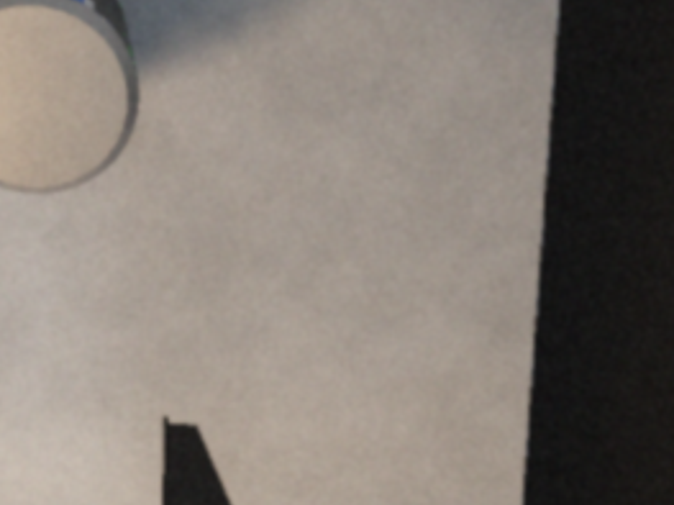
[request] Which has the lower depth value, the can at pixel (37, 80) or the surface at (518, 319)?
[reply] The can at pixel (37, 80).
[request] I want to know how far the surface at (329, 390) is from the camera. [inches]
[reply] Roughly 18.2 inches.
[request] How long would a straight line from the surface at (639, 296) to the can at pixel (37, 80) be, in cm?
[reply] Roughly 75.4 centimetres.
